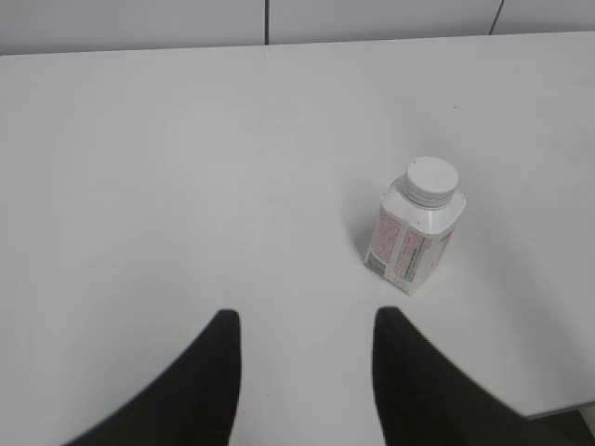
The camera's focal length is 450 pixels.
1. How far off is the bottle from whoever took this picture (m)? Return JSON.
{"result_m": 0.341}
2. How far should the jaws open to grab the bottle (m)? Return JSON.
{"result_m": 0.059}
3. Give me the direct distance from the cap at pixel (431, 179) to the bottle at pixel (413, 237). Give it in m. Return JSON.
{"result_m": 0.046}
